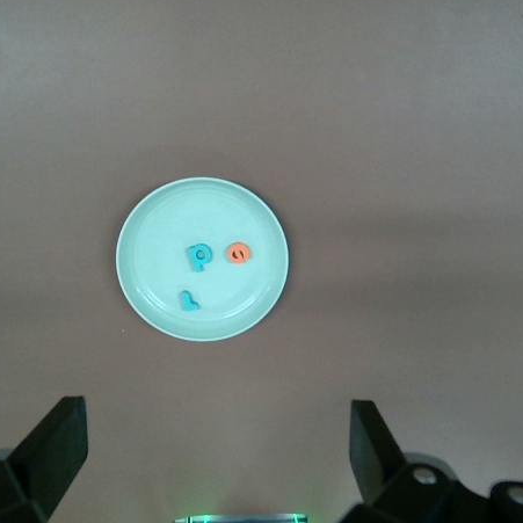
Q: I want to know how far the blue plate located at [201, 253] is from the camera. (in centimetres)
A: 53.7
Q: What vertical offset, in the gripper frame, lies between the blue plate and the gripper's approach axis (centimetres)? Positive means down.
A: -0.8
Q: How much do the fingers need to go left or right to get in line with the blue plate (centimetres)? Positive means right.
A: -4.6
